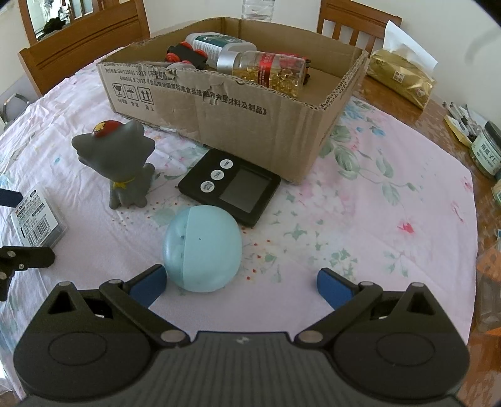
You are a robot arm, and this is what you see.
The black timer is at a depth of 18 centimetres.
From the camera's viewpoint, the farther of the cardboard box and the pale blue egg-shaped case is the cardboard box.
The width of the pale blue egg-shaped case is 5 centimetres.
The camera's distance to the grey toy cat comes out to 14 centimetres.
